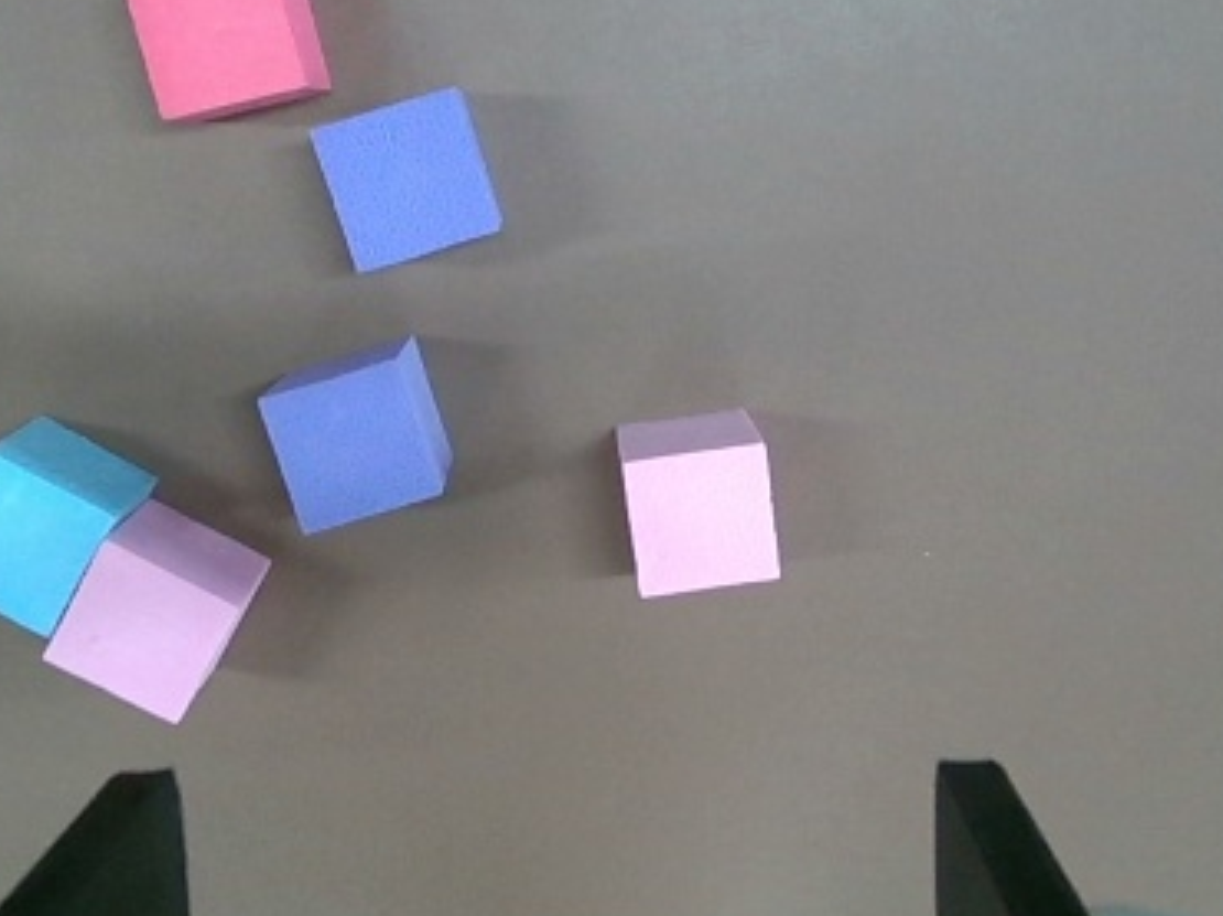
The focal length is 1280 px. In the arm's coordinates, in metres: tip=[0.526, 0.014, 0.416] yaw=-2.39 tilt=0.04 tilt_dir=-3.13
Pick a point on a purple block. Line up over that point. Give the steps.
Purple block: pixel (692, 467)
Spot straight below the gripper: (583, 319)
Offset right in the picture ≈ 0.044 m
Offset up in the picture ≈ -0.055 m
Picture right, in the arm's axes = (cos(yaw), sin(yaw)) = (cos(-2.39), sin(-2.39)) = (-0.731, -0.683)
Picture up, in the arm's axes = (-sin(yaw), cos(yaw)) = (0.683, -0.731)
Move = offset right × picture right + offset up × picture up = 0.044 × (-0.731, -0.683) + (-0.055) × (0.683, -0.731) = (-0.070, 0.010) m
Target = tip + move = (0.526, 0.014) + (-0.070, 0.010) = (0.456, 0.024) m
Distance to move = √((-0.070)² + 0.010²) = 0.071 m
Lined up before moving (within 0.02 m)? 0.071 ≥ 0.02, so no
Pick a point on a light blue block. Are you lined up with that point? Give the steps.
Light blue block: pixel (31, 517)
Spot straight below the gripper: (583, 319)
Offset right in the picture ≈ -0.228 m
Offset up in the picture ≈ -0.071 m
Picture right, in the arm's axes = (cos(yaw), sin(yaw)) = (cos(-2.39), sin(-2.39)) = (-0.731, -0.683)
Picture up, in the arm's axes = (-sin(yaw), cos(yaw)) = (0.683, -0.731)
Move = offset right × picture right + offset up × picture up = -0.228 × (-0.731, -0.683) + (-0.071) × (0.683, -0.731) = (0.118, 0.208) m
Target = tip + move = (0.526, 0.014) + (0.118, 0.208) = (0.644, 0.222) m
Distance to move = √(0.118² + 0.208²) = 0.239 m
Lined up (within 0.02 m)? 0.239 ≥ 0.02, so no
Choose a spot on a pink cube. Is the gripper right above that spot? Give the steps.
Pink cube: pixel (223, 18)
Spot straight below the gripper: (583, 319)
Offset right in the picture ≈ -0.137 m
Offset up in the picture ≈ 0.128 m
Picture right, in the arm's axes = (cos(yaw), sin(yaw)) = (cos(-2.39), sin(-2.39)) = (-0.731, -0.683)
Picture up, in the arm's axes = (-sin(yaw), cos(yaw)) = (0.683, -0.731)
Move = offset right × picture right + offset up × picture up = -0.137 × (-0.731, -0.683) + 0.128 × (0.683, -0.731) = (0.188, 0.000) m
Target = tip + move = (0.526, 0.014) + (0.188, 0.000) = (0.714, 0.014) m
Distance to move = √(0.188² + 0.000²) = 0.188 m
Lined up (within 0.02 m)? 0.188 ≥ 0.02, so no
